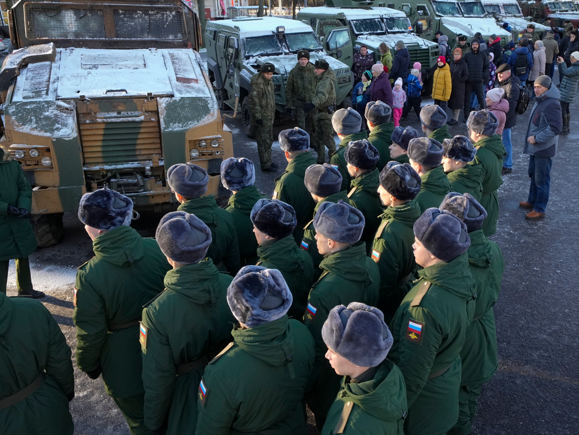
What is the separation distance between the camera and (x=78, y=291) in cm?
281

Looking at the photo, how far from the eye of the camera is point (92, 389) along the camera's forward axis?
3.98 m

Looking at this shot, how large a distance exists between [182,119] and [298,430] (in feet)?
14.0

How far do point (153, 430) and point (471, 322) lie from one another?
1.84 meters

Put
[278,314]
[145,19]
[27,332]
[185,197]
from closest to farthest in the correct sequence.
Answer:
[278,314], [27,332], [185,197], [145,19]

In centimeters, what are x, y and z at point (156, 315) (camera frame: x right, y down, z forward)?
(-62, 46, 246)

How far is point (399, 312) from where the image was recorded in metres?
2.65

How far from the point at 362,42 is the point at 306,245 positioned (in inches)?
417

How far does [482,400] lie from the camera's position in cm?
380

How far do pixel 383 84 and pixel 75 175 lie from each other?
5706 millimetres

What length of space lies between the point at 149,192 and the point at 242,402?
4209mm

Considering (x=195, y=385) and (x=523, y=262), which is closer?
(x=195, y=385)

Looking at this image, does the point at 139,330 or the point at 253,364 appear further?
the point at 139,330

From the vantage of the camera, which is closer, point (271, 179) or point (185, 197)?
point (185, 197)

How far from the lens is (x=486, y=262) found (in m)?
2.98

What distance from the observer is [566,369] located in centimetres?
408

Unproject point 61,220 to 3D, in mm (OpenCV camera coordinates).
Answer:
(-2749, 34, 6343)

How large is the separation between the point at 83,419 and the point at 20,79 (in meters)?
4.16

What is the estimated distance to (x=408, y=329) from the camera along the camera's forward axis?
2.51 meters

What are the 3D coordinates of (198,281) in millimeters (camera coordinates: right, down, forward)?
(-433, 302, 2506)

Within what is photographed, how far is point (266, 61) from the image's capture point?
33.6 feet

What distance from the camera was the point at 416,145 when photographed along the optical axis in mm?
4266

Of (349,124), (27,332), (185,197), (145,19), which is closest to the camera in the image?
(27,332)
